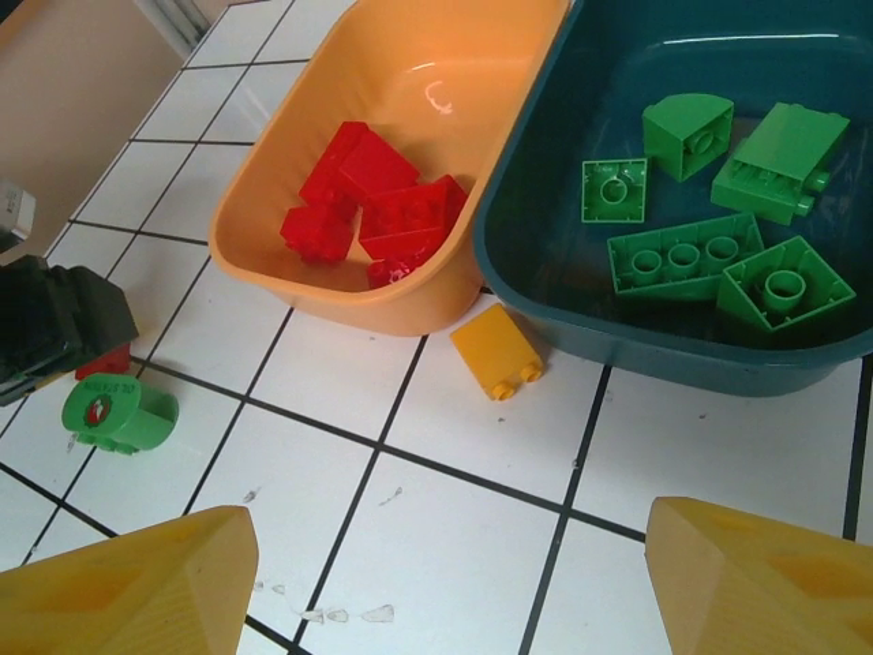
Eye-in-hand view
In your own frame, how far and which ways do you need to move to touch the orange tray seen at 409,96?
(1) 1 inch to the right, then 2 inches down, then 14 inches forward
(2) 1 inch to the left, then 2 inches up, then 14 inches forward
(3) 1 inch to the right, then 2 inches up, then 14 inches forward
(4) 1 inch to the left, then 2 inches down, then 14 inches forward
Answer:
2
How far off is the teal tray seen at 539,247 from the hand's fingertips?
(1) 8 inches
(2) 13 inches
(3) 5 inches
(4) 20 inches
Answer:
1
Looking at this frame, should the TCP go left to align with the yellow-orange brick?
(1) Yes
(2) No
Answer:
2
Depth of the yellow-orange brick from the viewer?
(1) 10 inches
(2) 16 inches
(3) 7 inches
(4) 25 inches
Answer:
1
